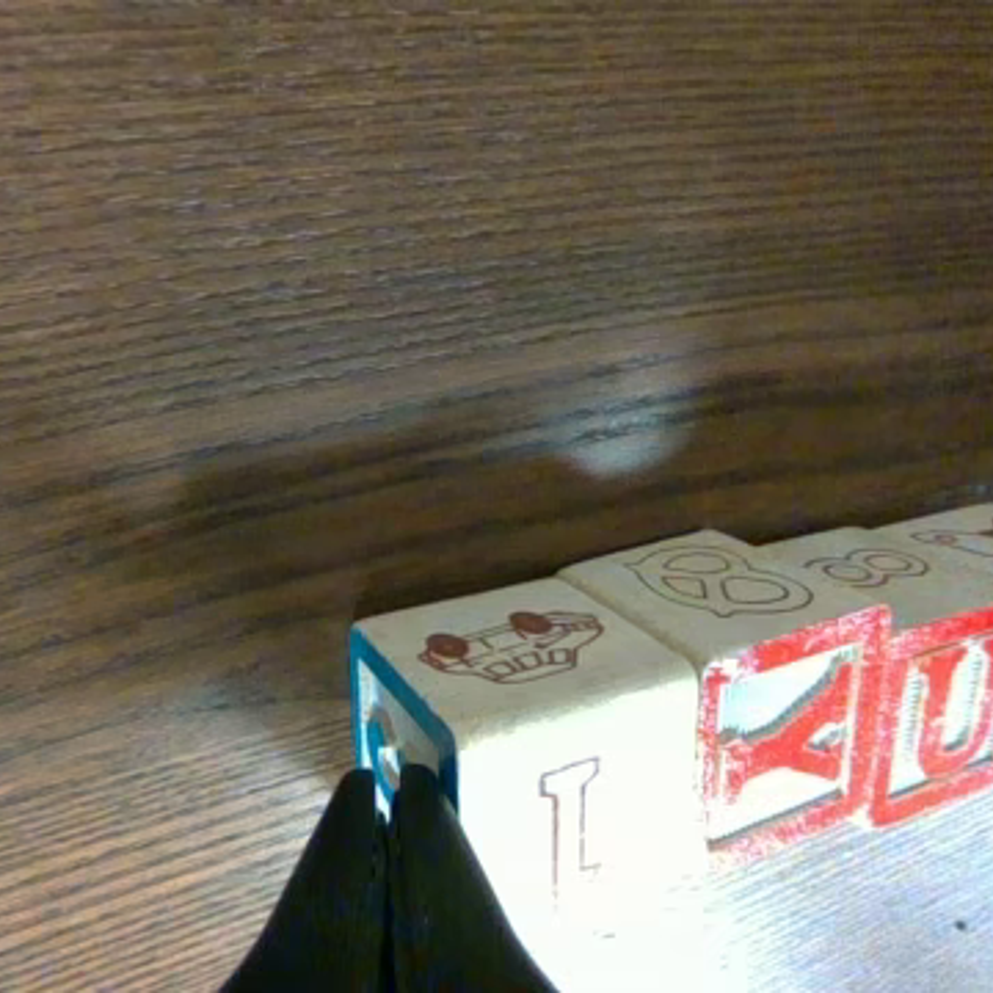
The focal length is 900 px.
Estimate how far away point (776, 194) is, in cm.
12.8
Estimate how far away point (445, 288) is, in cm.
11.0
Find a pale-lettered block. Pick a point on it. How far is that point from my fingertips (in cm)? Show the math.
Where the fingertips would meet: at (388, 815), depth ≈ 9.5 cm
Pale-lettered block: at (966, 616), depth ≈ 11.9 cm
Ahead = object depth - fingertip depth = 11.9 - 9.5 = 2.4 cm
Right of the fingertips ≈ 7.7 cm
Down from the fingertips ≈ -1.8 cm
Total distance = sqrt(ahead^2 + right^2 + down^2) = sqrt(2.4^2 + 7.7^2 + (-1.8)^2) = 8.3 cm
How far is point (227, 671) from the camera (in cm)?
11.0
